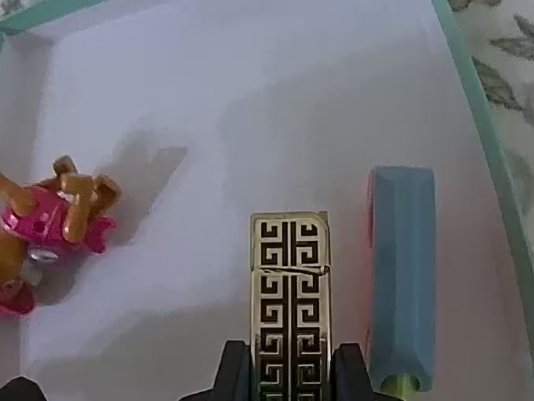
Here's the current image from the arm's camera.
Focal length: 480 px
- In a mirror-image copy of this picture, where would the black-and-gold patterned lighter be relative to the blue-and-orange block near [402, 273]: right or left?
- Right
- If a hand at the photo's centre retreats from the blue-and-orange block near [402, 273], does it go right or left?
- Left
